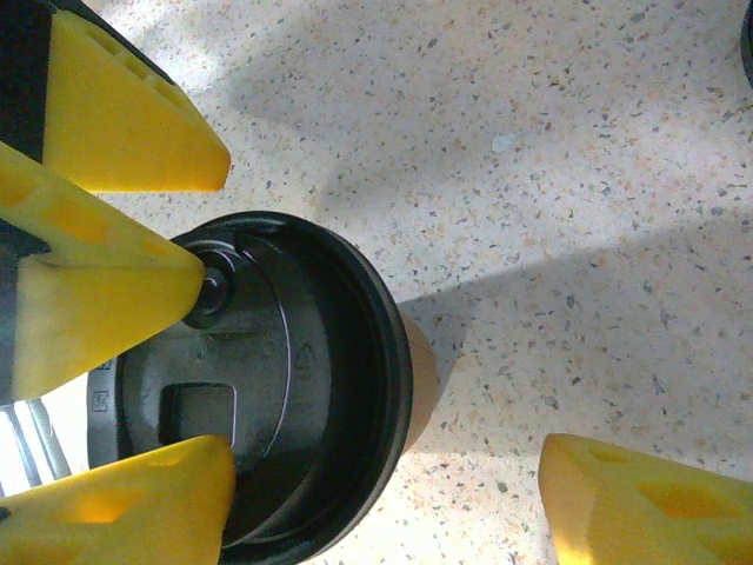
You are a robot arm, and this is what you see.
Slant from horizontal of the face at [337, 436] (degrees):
70°
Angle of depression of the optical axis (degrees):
65°
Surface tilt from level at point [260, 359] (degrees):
7°
